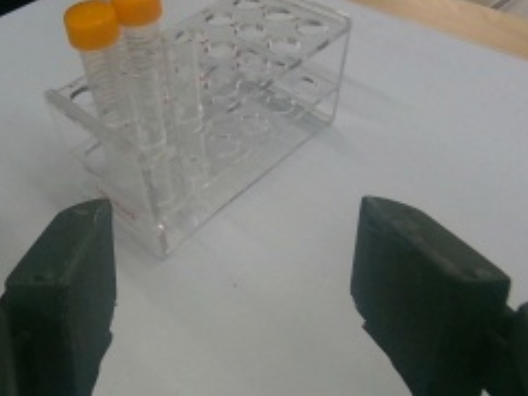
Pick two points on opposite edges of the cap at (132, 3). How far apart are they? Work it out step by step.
Actual span ≈ 2.0 cm
Endpoints: (112, 3), (161, 3)
Apparent span = 161 - 112 = 49 px
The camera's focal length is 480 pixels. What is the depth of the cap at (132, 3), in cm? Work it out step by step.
Depth = focal length · actual span / apparent span = 480 · 2.0 / 49 = 19.6 cm
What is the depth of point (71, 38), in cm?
19.1
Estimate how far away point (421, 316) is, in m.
0.082
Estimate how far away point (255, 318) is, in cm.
23.5
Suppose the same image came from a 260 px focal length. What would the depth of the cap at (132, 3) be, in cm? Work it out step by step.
Depth = focal length · actual span / apparent span = 260 · 2.0 / 49 = 10.6 cm
